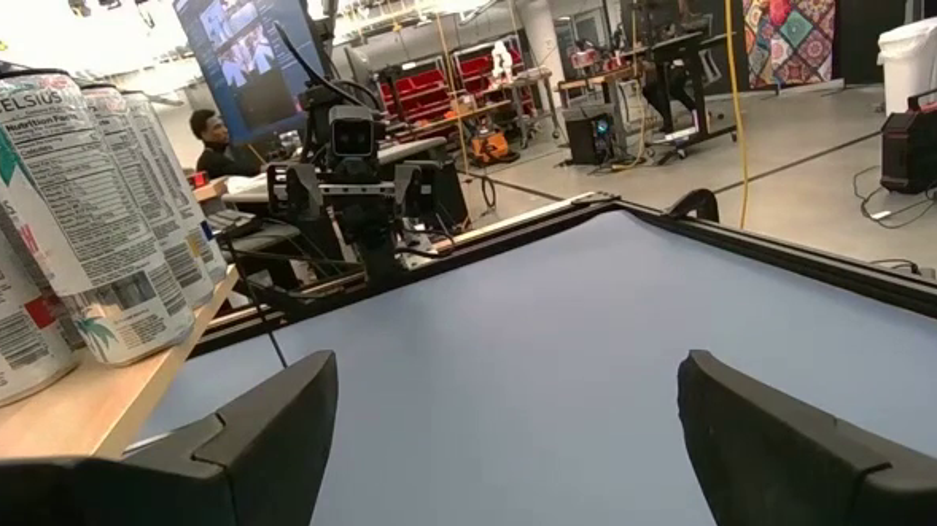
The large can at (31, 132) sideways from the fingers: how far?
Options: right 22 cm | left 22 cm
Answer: left 22 cm
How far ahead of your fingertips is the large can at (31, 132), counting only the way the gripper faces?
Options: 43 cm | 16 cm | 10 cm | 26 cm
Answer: 16 cm
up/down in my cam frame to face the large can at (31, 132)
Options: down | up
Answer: up
